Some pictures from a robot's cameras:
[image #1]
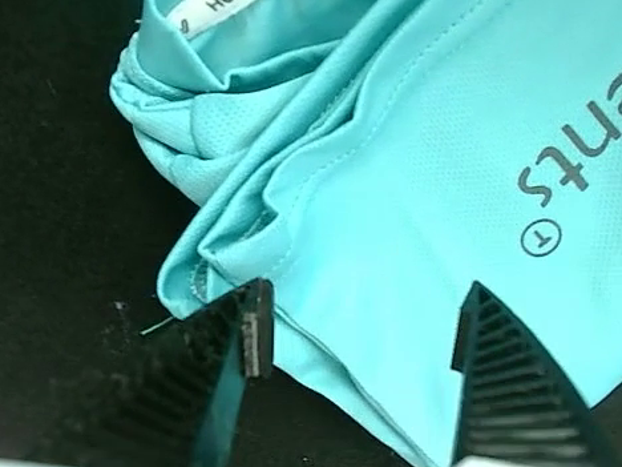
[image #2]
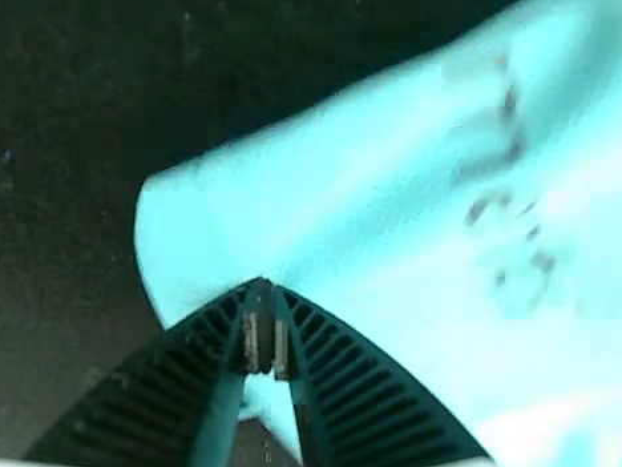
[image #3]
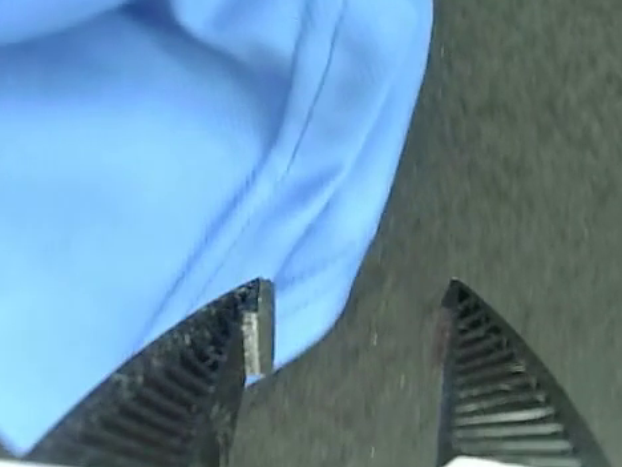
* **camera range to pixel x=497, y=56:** 15.9 cm
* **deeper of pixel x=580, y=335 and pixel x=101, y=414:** pixel x=580, y=335
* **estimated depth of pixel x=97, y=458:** 8.4 cm
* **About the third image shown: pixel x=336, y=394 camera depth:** 19.1 cm
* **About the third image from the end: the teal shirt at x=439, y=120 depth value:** 18.1 cm
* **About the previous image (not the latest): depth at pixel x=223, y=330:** 11.8 cm
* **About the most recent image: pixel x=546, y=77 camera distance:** 16.1 cm
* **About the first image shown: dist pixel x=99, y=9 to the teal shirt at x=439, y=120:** 10.7 cm
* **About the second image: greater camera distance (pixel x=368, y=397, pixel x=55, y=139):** pixel x=55, y=139
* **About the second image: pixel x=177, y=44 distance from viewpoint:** 13.4 cm
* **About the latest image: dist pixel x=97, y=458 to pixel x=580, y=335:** 15.3 cm
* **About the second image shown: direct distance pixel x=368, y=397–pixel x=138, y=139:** 8.9 cm
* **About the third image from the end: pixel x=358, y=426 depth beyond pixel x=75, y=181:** 4.9 cm
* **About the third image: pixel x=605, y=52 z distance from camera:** 16.1 cm
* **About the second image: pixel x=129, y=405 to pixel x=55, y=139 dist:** 8.5 cm
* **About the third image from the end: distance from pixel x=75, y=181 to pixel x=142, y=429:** 13.2 cm
